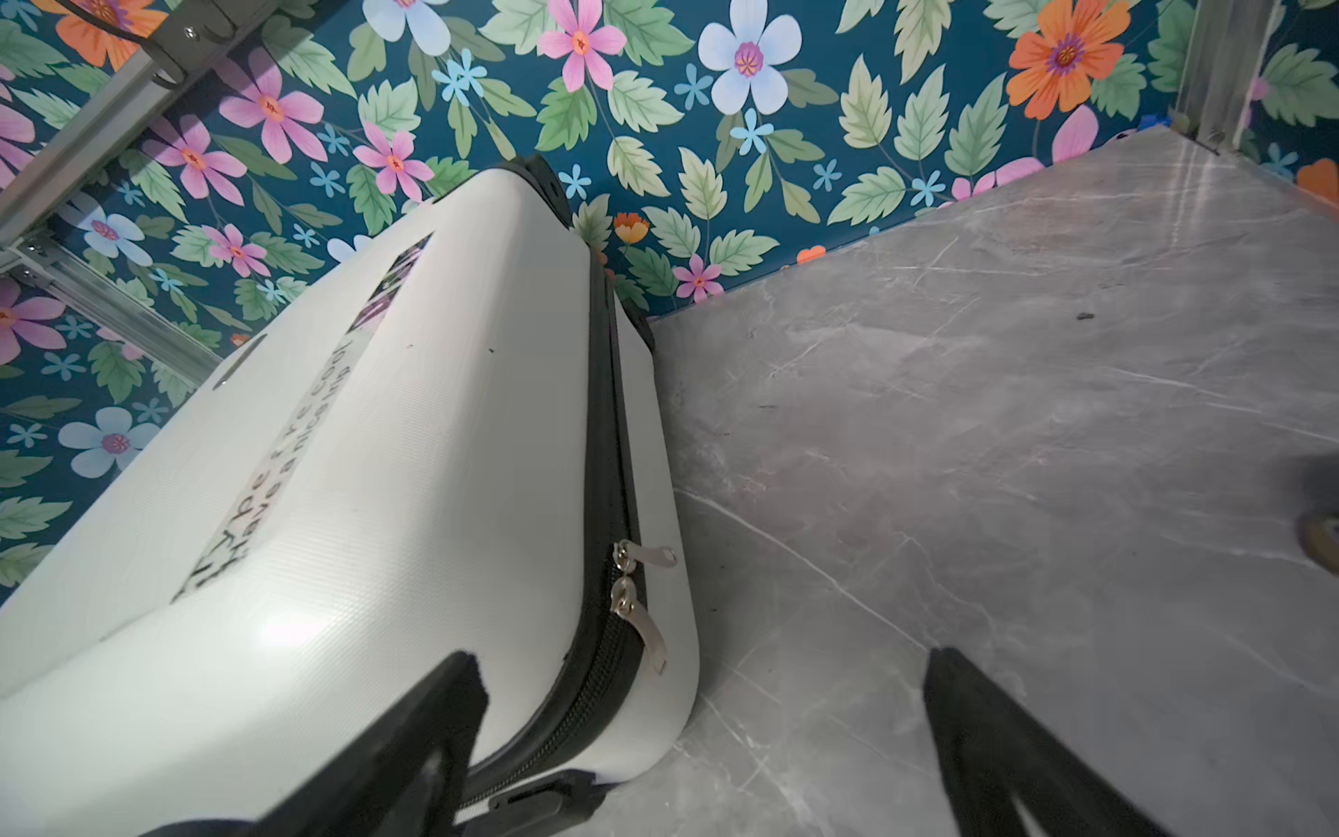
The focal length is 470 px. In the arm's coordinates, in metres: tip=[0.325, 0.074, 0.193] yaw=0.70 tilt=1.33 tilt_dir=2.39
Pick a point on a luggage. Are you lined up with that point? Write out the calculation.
Luggage: pixel (388, 498)
Going straight down, the gripper lands at: (879, 825)
Error right in the picture ≈ -0.087 m
Error up in the picture ≈ 0.051 m
Picture right, in the arm's axes = (cos(yaw), sin(yaw)) = (cos(0.70), sin(0.70)) = (0.765, 0.644)
Picture up, in the arm's axes = (-sin(yaw), cos(yaw)) = (-0.644, 0.765)
Move = error right × picture right + error up × picture up = -0.087 × (0.765, 0.644) + 0.051 × (-0.644, 0.765) = (-0.099, -0.017) m
New position = tip + move = (0.325, 0.074) + (-0.099, -0.017) = (0.226, 0.057) m
Length of the move = √((-0.099)² + (-0.017)²) = 0.100 m
Lined up (within 0.02 m)? 0.100 ≥ 0.02, so no
